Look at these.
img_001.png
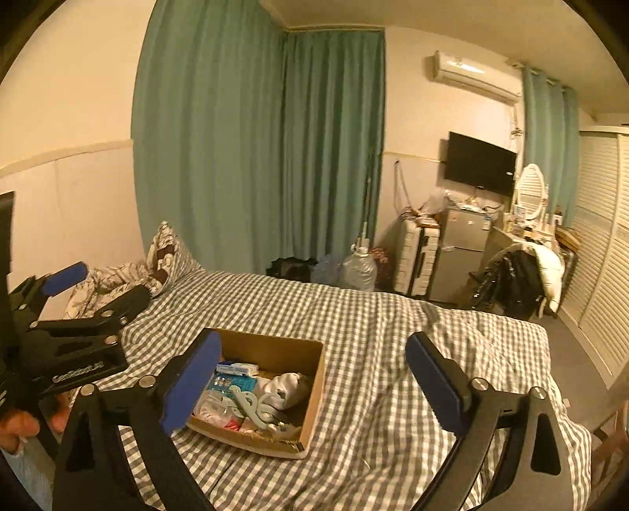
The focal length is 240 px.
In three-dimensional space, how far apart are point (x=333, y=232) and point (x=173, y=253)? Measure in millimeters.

1828 mm.

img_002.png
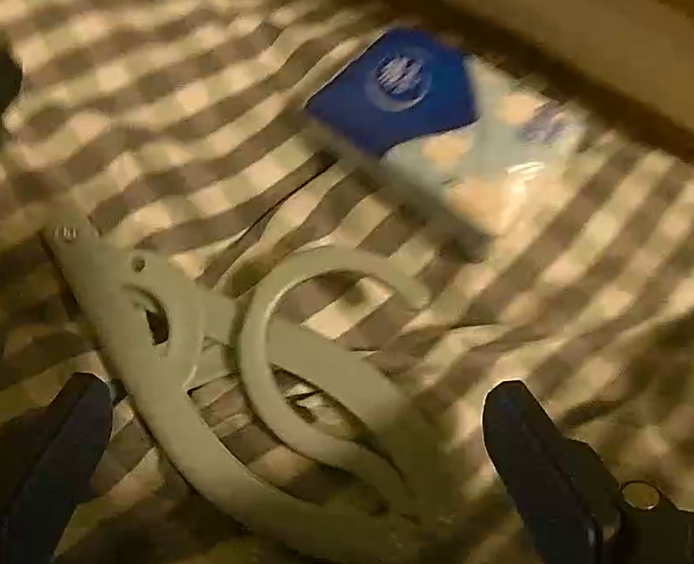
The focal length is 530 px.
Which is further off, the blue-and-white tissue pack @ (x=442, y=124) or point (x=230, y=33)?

Point (x=230, y=33).

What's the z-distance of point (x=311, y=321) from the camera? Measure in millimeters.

147 mm.

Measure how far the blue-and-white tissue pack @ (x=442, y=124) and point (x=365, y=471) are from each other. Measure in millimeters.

97 mm.

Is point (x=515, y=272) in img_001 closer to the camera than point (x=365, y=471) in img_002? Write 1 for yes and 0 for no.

0

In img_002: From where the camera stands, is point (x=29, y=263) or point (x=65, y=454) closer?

Point (x=65, y=454).

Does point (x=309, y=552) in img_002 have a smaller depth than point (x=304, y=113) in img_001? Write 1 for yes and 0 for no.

1

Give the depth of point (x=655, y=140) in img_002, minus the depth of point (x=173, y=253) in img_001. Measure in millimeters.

-457 mm.

